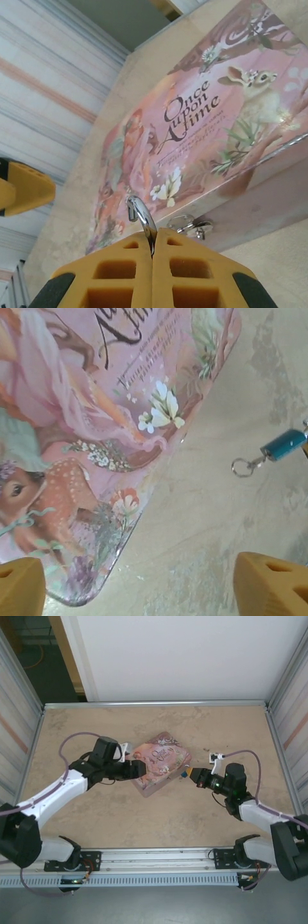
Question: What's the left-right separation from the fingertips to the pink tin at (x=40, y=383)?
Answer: About 4.5 cm to the left.

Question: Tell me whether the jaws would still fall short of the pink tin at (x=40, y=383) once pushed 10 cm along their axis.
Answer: No

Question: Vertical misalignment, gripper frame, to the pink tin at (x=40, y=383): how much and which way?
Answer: It's 3.7 cm up.

